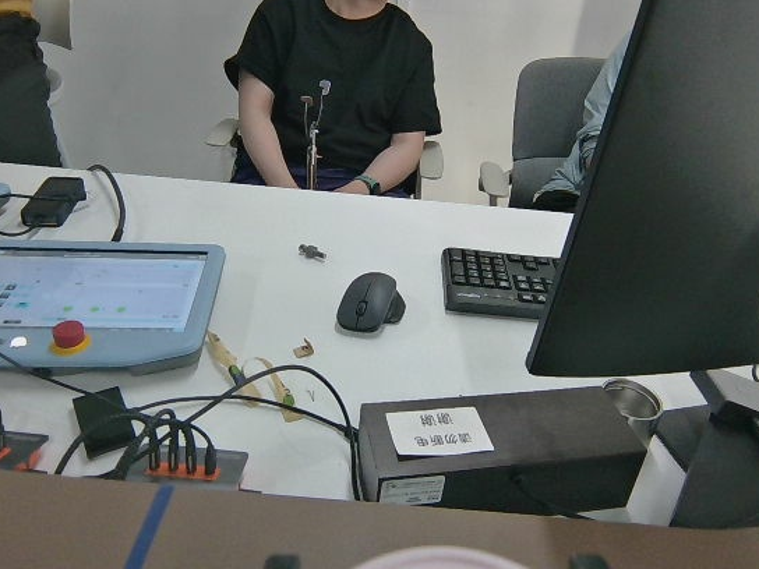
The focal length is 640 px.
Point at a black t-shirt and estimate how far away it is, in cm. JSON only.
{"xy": [374, 60], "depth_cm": 139.6}
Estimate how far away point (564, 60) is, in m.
1.56
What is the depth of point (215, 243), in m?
0.89
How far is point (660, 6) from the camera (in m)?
0.35
